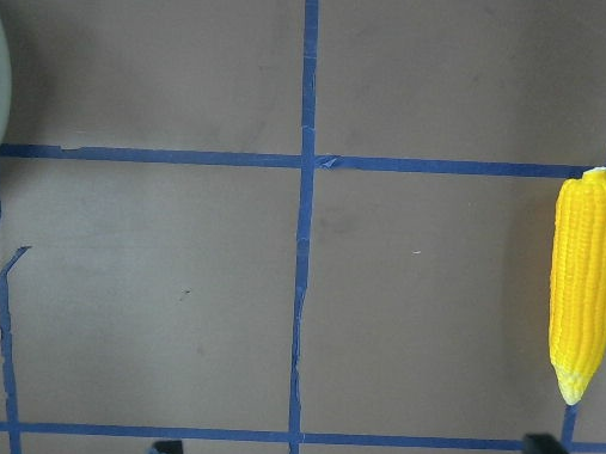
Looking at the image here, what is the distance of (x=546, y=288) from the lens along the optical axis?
44.8 cm

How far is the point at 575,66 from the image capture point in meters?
0.412

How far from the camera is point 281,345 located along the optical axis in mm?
462

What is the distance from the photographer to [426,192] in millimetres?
434

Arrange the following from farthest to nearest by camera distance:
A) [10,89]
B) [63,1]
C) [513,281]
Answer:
1. [513,281]
2. [63,1]
3. [10,89]

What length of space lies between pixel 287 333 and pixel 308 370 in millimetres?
38

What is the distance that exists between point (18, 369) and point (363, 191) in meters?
0.328

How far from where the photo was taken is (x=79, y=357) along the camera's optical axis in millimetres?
467

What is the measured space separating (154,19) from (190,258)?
0.182 m

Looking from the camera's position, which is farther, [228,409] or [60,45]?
[228,409]

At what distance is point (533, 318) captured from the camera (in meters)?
0.453

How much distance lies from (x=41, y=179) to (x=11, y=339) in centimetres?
14.1

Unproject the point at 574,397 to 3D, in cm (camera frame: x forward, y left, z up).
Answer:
(43.5, -21.8, -13.7)

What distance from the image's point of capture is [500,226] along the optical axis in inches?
17.25

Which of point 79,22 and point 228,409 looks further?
point 228,409

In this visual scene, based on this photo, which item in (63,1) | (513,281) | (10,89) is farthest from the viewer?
(513,281)

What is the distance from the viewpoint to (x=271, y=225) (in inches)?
17.37

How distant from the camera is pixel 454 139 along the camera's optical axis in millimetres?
425

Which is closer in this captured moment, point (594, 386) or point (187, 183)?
point (187, 183)

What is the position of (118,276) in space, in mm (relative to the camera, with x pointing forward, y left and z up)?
(452, 150, -41)

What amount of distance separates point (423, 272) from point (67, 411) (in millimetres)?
328

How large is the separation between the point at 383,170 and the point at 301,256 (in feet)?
0.309

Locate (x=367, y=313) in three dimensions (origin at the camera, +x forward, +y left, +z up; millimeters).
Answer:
(455, -53, -72)
